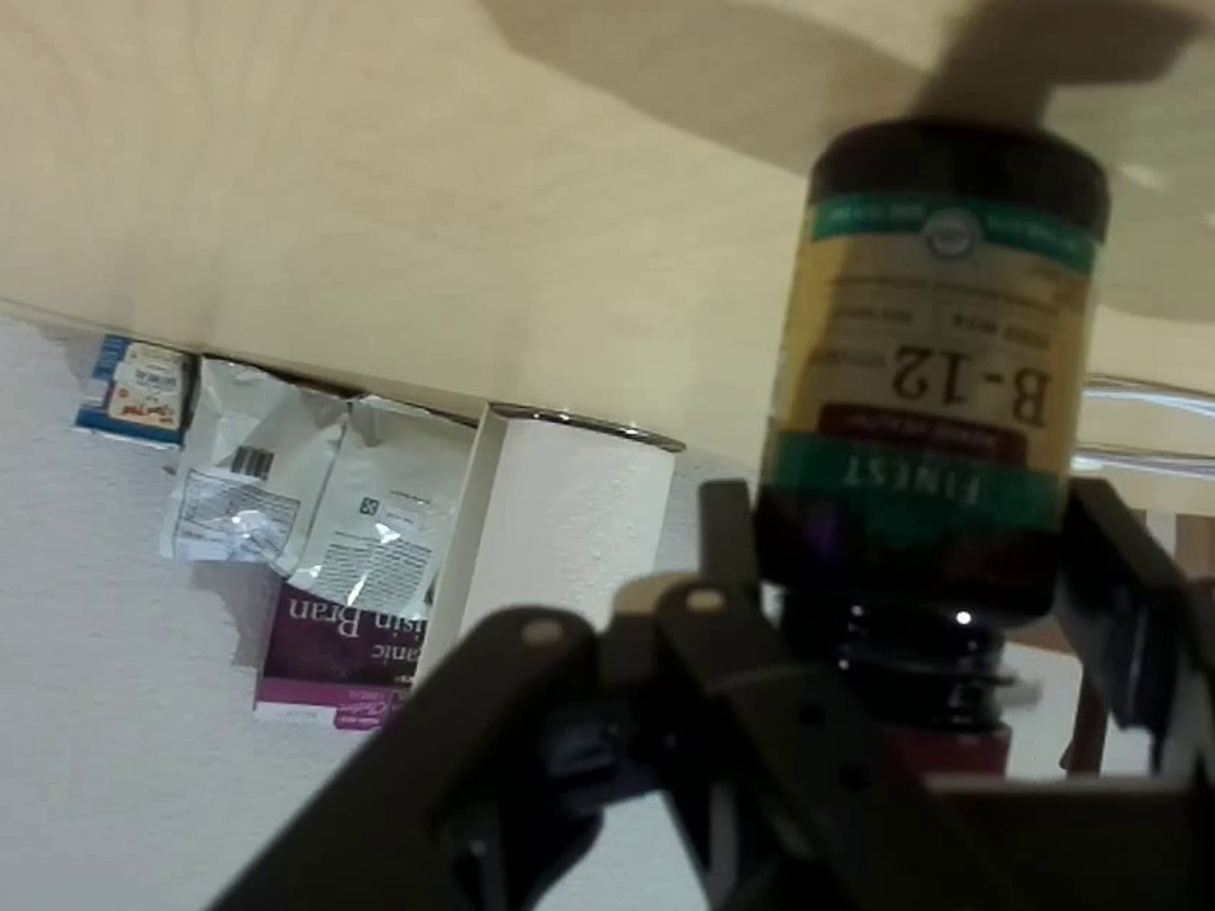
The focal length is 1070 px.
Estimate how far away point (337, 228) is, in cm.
30.1
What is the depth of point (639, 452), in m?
0.776
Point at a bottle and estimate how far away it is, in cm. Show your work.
Location: (959, 207)
Edge pixels: (773, 403), (1072, 446)
Size in the image = √((1072 − 773)² + (446 − 403)²) = 302 px
Actual size ≈ 4.3 cm
Distance from the camera = focal length × actual size / size in the image = 1070 × 4.3 / 302 = 15.2 cm
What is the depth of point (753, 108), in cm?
16.6
